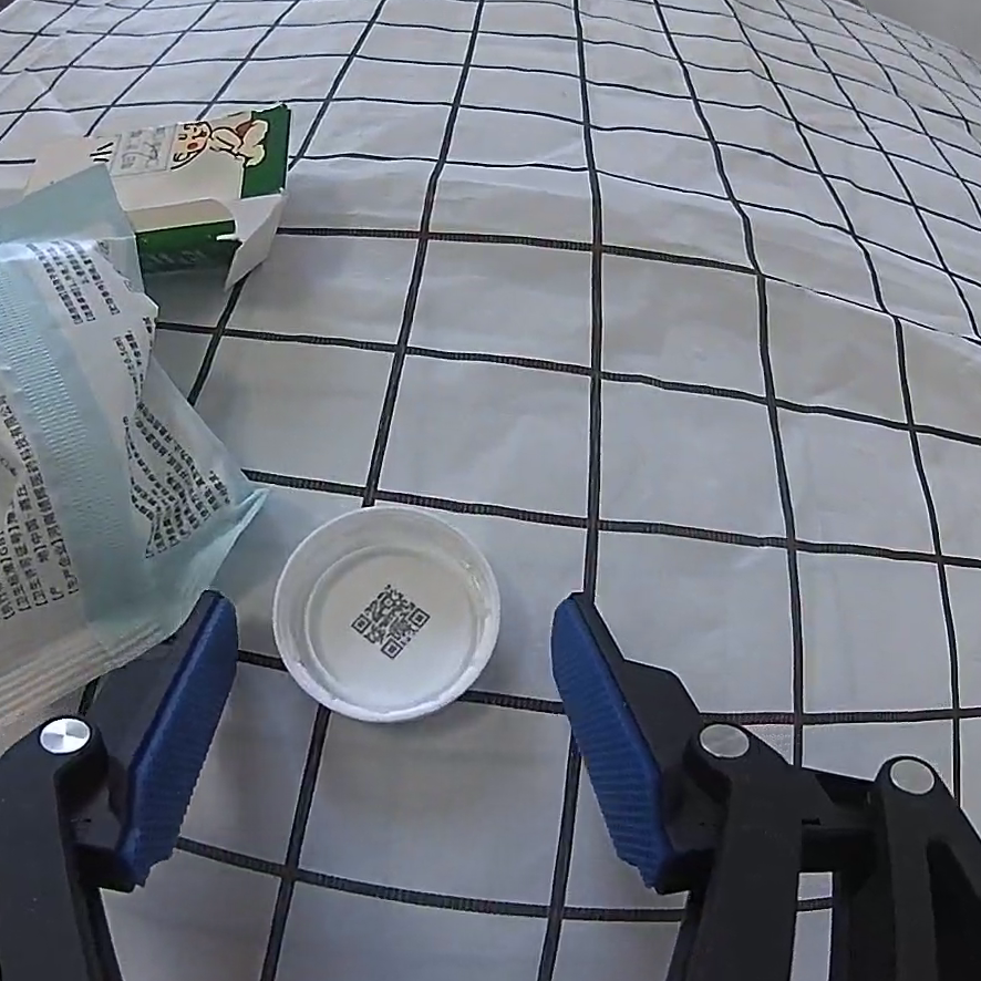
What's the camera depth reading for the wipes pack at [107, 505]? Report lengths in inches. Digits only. 4.5
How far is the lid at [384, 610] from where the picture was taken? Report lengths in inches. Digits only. 5.0
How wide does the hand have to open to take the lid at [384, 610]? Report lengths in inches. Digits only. 1.7
